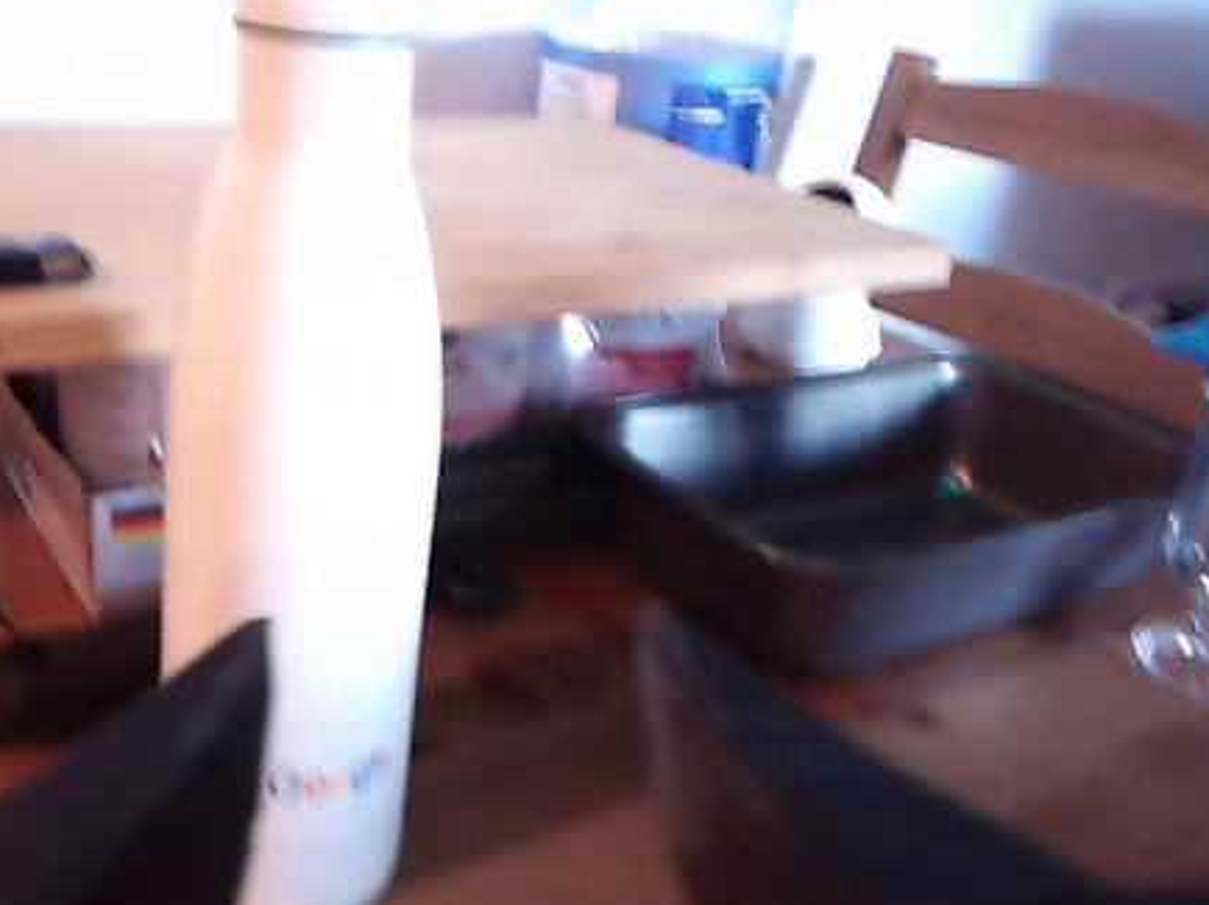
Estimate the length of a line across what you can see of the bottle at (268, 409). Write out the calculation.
Physical size ≈ 6.5 cm
Endpoints: (171, 403), (438, 422)
Size in pixels = sqrt((438 - 171)^2 + (422 - 403)^2) = 268 px
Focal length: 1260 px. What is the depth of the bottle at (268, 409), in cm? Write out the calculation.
Distance = focal length * physical size / size in pixels = 1260 * 6.5 / 268 = 30.6 cm
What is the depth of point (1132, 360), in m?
0.870
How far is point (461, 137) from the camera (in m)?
0.699
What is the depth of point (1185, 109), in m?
1.237
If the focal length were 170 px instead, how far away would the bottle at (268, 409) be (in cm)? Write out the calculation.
Distance = focal length * physical size / size in pixels = 170 * 6.5 / 268 = 4.1 cm
